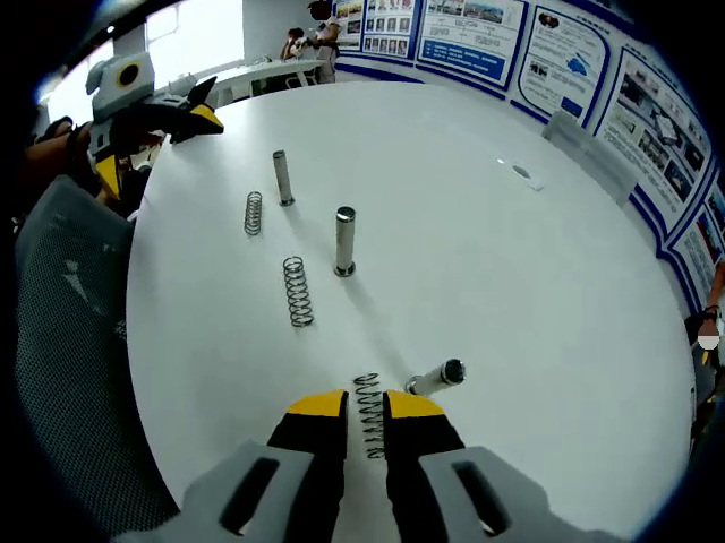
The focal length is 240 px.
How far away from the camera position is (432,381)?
0.104 m

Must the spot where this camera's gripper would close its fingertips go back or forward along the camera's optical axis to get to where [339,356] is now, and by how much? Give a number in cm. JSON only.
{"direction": "forward", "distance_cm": 2.2}

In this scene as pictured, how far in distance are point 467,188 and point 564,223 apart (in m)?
0.183

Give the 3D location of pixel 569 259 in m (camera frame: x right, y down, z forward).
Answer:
(0.260, -0.027, 0.225)

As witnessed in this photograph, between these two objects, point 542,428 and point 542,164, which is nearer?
point 542,428

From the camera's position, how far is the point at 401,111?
0.436m

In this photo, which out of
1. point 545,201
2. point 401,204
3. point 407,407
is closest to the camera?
point 407,407

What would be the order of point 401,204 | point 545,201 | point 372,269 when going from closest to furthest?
point 372,269, point 401,204, point 545,201

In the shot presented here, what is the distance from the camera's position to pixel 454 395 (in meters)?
0.137

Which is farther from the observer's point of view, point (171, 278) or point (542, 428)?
point (171, 278)

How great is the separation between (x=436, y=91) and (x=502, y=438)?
1.043 m

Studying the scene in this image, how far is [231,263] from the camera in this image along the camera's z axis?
179 mm

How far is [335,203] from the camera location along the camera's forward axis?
22.8 cm

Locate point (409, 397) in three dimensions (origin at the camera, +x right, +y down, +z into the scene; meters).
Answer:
(0.019, 0.053, 0.097)

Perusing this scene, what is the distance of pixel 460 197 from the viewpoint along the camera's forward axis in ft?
0.843

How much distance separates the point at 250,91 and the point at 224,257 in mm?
4500

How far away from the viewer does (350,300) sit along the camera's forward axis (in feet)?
0.559

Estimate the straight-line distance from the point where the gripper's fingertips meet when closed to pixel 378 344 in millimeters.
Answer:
35

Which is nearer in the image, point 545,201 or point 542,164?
point 545,201

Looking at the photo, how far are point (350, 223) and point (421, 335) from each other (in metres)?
0.089

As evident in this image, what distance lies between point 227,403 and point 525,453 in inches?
8.33

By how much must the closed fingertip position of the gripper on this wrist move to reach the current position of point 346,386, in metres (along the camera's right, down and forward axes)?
(-0.017, 0.004, 0.012)

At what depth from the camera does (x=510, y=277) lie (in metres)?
0.196

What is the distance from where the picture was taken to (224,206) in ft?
0.714

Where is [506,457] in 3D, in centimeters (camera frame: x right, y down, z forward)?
(9.8, 12.5, 11.1)

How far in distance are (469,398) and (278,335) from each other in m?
0.136

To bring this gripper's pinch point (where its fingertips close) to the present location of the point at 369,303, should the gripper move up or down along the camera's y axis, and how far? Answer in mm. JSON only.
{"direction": "up", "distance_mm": 45}
